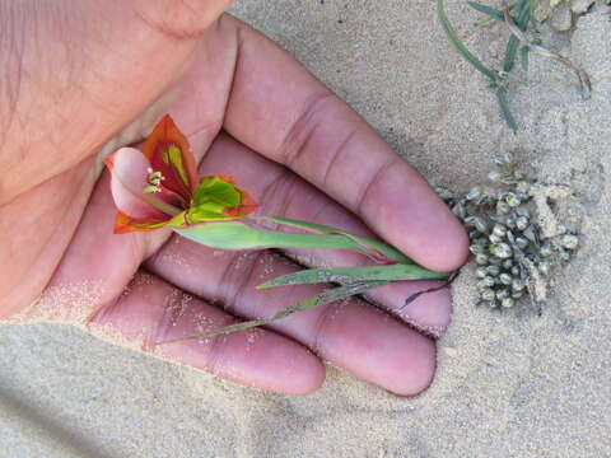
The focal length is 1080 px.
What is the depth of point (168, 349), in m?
0.298
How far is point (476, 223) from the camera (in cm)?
27.8
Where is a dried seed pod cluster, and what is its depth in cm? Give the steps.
Pixel: (508, 235)
Edge pixels: (495, 158), (526, 295)
Size in the image = √((526 - 495)² + (295 - 158)²) = 140 px
Physical size ≈ 3.6 cm
Depth = focal length × physical size / size in the image = 1080 × 3.6 / 140 = 27.8 cm
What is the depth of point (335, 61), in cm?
30.7
